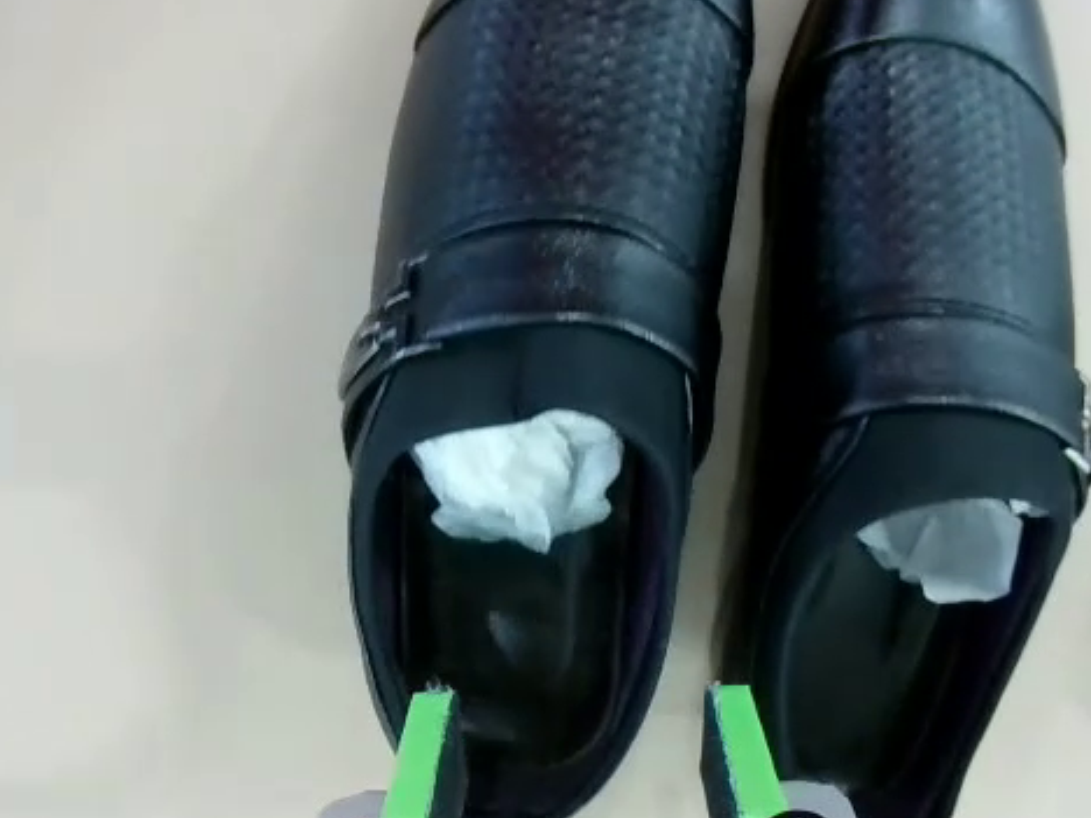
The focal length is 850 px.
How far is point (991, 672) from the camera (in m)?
0.19
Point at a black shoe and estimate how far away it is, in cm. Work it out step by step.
Pixel: (569, 124)
Opposite edges: (347, 360), (709, 400)
Span in the image = √((709 - 347)² + (400 - 360)²) = 364 px
True span ≈ 7.6 cm
Depth = focal length · true span / span in the image = 850 · 7.6 / 364 = 17.7 cm
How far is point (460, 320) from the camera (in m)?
0.16
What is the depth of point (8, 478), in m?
0.26
